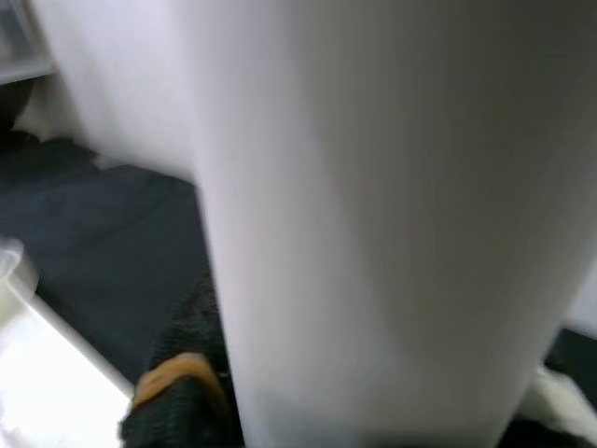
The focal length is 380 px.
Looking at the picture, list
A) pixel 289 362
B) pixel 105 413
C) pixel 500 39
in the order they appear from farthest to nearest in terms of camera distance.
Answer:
pixel 105 413 → pixel 289 362 → pixel 500 39

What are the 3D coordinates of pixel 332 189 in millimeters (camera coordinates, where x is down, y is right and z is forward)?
(-4, 4, 46)

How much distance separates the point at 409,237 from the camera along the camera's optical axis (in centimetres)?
4.6

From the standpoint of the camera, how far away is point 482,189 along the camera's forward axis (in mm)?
43

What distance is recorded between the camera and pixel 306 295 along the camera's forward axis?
0.174 feet

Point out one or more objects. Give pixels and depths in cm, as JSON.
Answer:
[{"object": "leg", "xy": [374, 215], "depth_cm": 4.6}]

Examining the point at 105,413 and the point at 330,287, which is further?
the point at 105,413

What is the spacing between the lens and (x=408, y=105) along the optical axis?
4.0 cm

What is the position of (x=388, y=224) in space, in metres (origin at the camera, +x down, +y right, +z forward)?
(0.001, 0.010, 0.046)

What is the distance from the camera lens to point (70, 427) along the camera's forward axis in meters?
0.204

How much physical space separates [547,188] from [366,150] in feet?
0.071

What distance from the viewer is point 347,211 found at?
4.6 cm

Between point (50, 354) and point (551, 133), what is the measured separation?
0.285 meters

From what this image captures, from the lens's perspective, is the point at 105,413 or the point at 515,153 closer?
the point at 515,153

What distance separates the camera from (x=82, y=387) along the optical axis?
0.219 meters

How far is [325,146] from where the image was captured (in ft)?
0.144

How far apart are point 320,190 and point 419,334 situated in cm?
2.5
